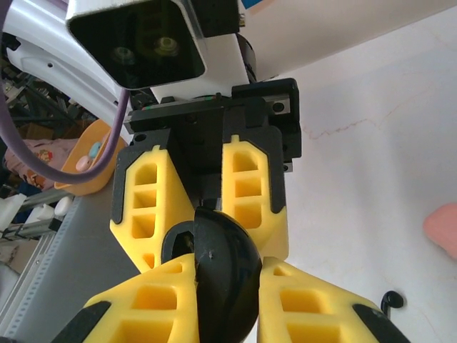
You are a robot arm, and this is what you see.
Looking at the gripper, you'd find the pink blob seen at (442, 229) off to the right in this shot.
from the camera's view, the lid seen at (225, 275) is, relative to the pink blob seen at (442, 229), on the left.
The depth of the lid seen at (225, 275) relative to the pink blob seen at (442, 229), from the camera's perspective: closer.
